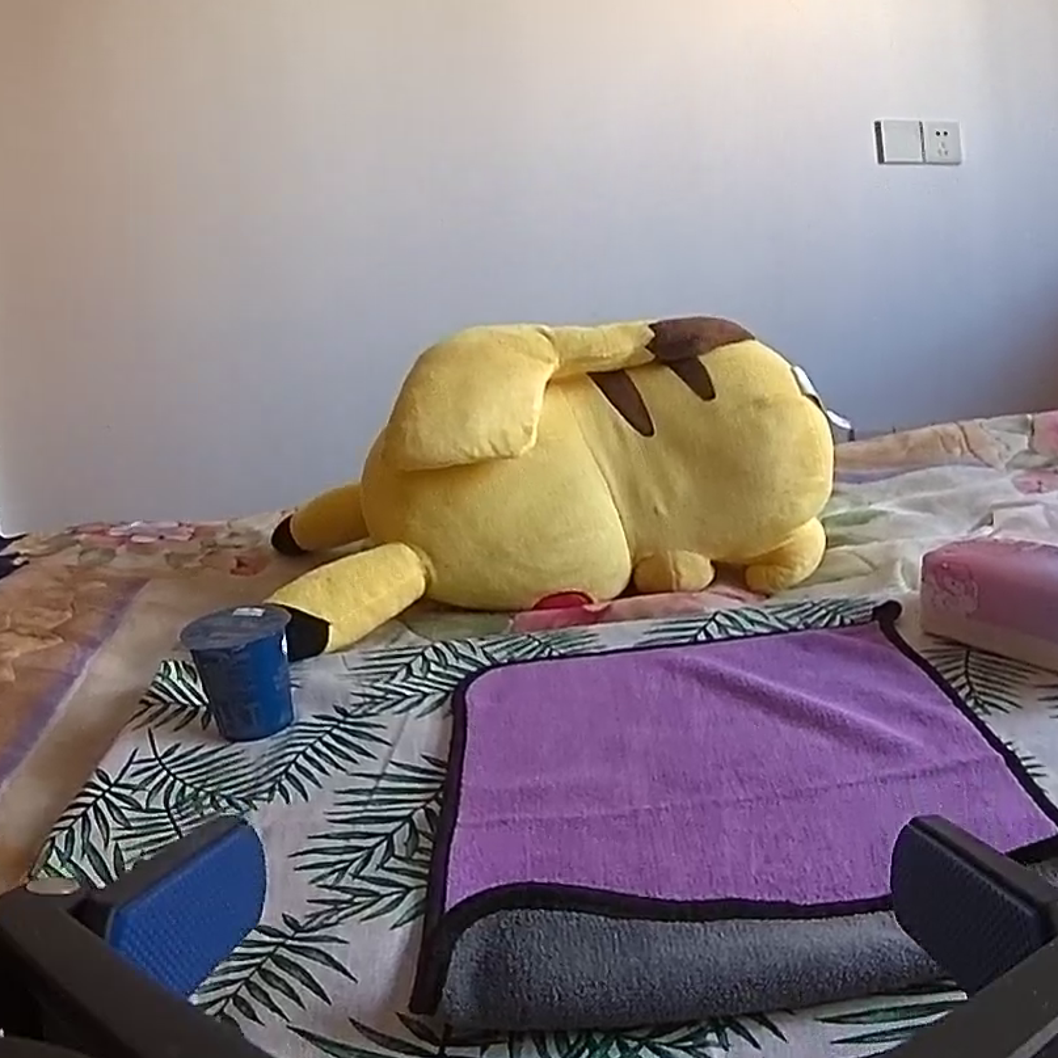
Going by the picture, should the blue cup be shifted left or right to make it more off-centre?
left
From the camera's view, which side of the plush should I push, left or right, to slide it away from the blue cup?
left
